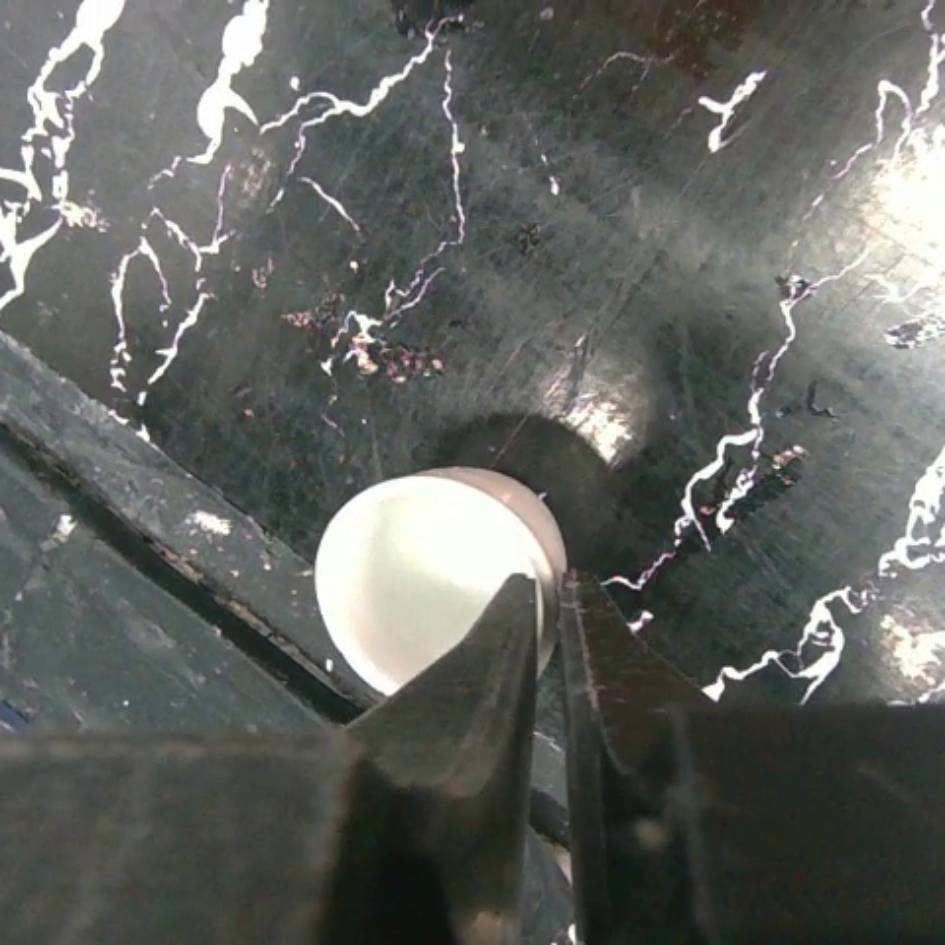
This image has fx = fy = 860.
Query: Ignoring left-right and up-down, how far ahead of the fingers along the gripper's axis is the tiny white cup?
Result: 10 mm.
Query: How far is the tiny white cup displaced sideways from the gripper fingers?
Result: 12 mm left.
